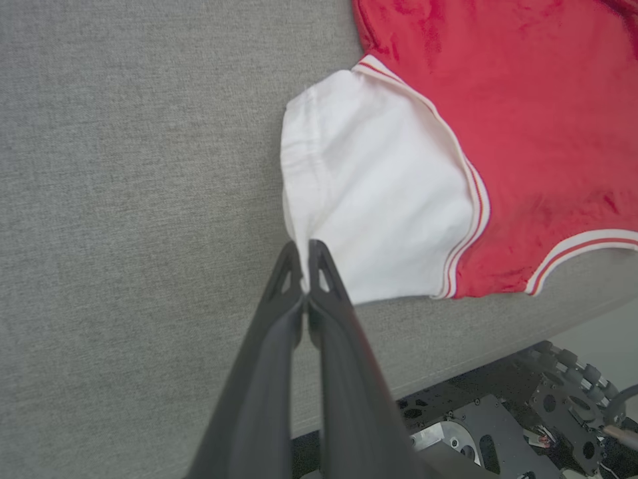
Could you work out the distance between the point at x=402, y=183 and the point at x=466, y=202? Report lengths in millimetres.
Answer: 43 millimetres.
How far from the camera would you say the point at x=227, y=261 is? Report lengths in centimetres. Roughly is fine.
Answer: 17 centimetres.
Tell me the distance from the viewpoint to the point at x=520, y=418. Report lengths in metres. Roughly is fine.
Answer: 0.45 metres.
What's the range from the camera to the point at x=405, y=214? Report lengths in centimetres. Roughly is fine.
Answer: 18 centimetres.
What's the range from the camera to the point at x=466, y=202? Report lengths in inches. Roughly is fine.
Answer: 8 inches.
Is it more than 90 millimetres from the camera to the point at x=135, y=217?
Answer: Yes.
